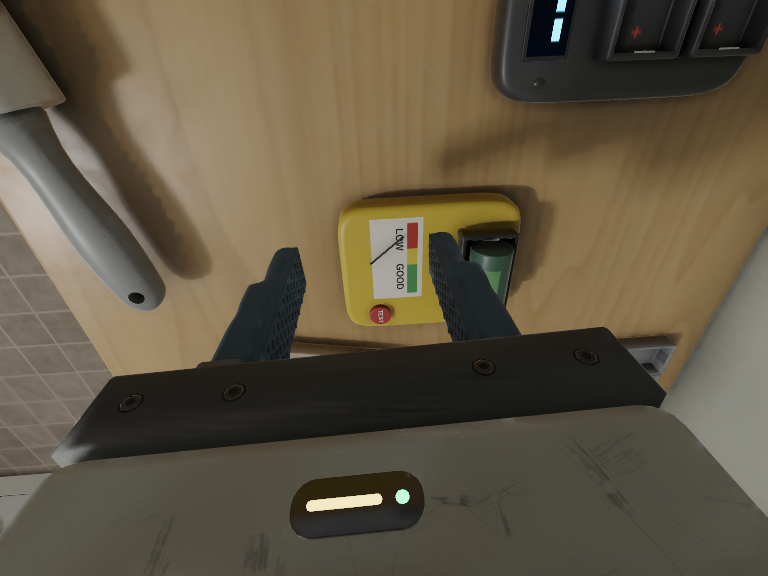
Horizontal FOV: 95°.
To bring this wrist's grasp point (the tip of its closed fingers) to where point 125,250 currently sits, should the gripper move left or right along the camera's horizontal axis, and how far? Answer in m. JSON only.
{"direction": "left", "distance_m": 0.144}

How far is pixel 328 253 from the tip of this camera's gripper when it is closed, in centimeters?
9.7

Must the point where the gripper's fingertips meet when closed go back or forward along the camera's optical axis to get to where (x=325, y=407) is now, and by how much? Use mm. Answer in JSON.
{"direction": "back", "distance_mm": 97}

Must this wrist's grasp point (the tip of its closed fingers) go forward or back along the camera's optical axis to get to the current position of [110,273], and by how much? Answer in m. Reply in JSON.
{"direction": "forward", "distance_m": 0.048}

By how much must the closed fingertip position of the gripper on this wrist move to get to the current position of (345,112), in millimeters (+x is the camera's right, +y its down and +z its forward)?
(-14, -88, 42)

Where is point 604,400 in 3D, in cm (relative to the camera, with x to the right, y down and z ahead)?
(3.9, 2.0, 6.2)

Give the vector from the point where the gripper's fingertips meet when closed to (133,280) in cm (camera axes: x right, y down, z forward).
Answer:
(-14.5, 0.9, 5.4)

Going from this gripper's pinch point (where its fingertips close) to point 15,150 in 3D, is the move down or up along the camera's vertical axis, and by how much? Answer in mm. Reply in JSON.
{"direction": "up", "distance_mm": 54}

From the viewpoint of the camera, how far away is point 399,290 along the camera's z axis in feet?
0.82

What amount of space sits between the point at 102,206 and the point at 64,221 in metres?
0.02

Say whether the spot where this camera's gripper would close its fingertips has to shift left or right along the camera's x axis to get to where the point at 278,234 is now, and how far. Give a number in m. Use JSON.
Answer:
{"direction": "left", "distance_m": 0.064}

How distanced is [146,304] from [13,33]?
0.14 m

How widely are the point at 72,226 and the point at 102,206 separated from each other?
1.8 centimetres

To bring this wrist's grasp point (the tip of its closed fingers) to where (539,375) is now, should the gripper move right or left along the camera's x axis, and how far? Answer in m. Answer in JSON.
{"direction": "right", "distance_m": 0.038}

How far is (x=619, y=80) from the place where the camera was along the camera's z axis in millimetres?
189

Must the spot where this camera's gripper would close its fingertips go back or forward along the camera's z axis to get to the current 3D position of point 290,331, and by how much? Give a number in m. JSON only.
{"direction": "back", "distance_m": 0.034}

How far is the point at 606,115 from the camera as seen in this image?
21.5 cm

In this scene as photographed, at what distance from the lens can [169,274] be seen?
25.5cm

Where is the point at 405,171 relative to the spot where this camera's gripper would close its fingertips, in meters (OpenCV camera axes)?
(0.022, -0.061, 0.063)

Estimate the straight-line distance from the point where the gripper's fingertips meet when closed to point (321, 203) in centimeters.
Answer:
8.9
